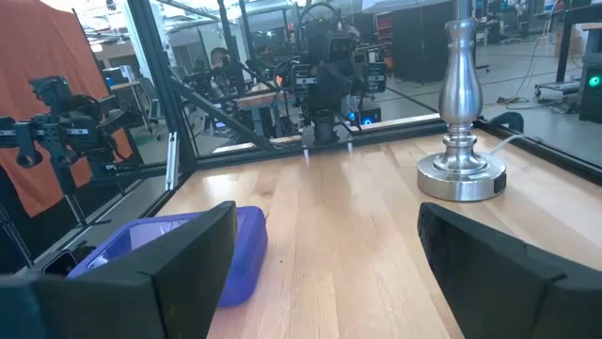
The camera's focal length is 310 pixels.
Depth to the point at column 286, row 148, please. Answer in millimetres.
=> 762 mm
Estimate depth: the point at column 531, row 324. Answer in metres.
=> 0.061 m
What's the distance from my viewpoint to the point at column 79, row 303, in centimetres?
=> 4.1 cm
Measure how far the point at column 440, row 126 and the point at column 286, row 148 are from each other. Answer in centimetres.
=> 37.2 cm
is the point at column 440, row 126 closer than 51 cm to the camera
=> no
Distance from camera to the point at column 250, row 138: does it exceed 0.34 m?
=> yes
